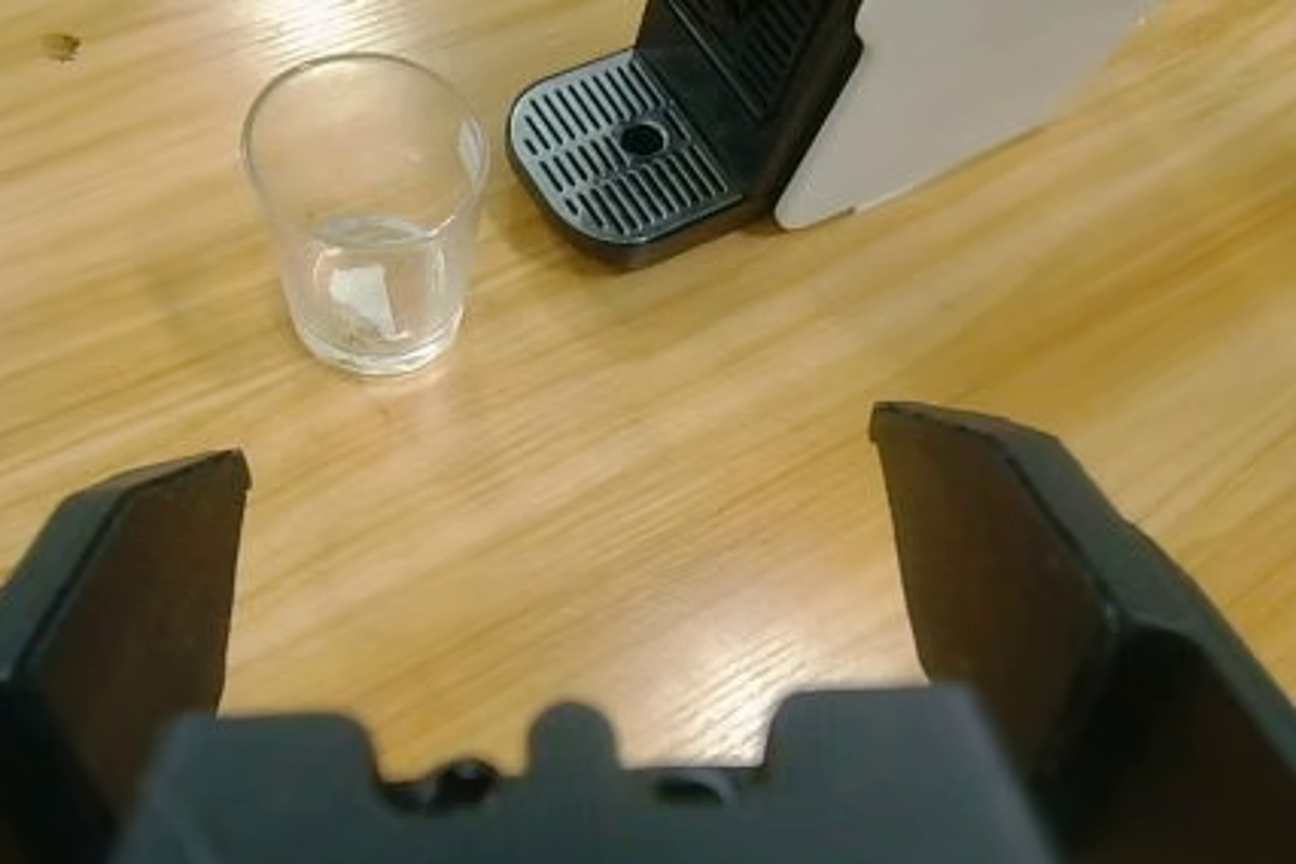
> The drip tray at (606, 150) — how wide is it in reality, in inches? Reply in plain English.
A gripper closing on the drip tray at (606, 150) needs an opening of about 3.5 inches.
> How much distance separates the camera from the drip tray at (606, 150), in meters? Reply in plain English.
The range from the camera to the drip tray at (606, 150) is 0.357 meters.
